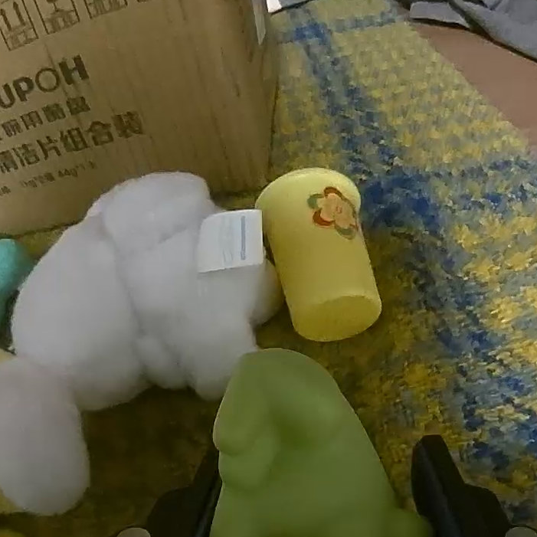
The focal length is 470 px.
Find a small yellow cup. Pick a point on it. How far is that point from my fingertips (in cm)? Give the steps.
Where the fingertips would meet: pixel (328, 457), depth: about 12.9 cm
Small yellow cup: pixel (311, 207), depth: about 16.2 cm
Forward = object depth - fingertip depth = 16.2 - 12.9 = 3.3 cm
Right of the fingertips: about -0.6 cm
Down from the fingertips: about -7.8 cm
Distance = sqrt(forward^2 + right^2 + down^2) = sqrt(3.3^2 + (-0.6)^2 + (-7.8)^2) = 8.5 cm
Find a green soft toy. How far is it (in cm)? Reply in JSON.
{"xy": [307, 490], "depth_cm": 9.2}
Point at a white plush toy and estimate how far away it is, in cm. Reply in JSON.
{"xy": [116, 310], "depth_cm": 12.9}
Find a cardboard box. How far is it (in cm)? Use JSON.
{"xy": [116, 51], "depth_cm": 15.5}
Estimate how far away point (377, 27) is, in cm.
35.8
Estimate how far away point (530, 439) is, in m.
0.138
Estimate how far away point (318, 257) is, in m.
0.154
